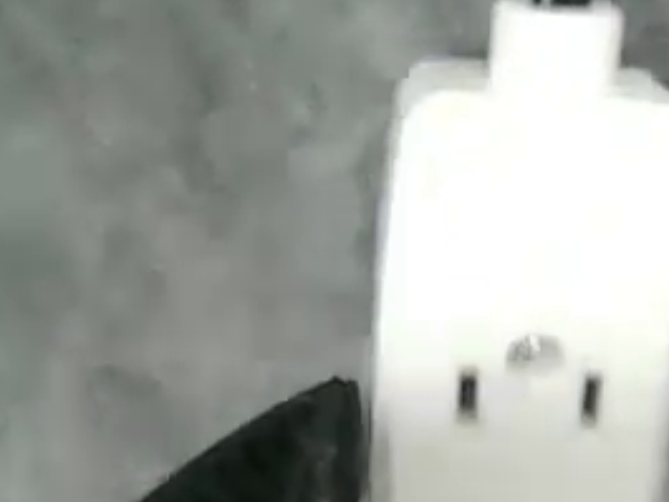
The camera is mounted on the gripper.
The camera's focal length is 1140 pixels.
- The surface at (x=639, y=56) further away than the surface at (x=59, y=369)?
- Nope
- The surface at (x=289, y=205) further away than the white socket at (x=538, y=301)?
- Yep
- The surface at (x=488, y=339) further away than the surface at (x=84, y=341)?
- Nope
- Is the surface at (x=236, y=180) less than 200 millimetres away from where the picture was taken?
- Yep
